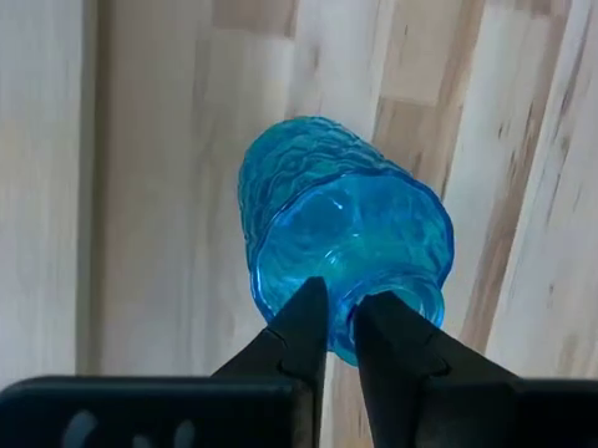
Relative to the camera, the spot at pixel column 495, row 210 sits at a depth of 0.210 m.
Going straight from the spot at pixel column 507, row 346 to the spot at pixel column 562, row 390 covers 0.223 m.
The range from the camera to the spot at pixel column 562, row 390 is 0.035 m.
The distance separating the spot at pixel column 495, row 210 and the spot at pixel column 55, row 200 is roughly 0.202 m.
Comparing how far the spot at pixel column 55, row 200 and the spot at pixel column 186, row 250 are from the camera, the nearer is the spot at pixel column 55, row 200.
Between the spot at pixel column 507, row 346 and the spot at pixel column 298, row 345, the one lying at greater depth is the spot at pixel column 507, row 346.
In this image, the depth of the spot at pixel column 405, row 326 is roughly 0.074 m.
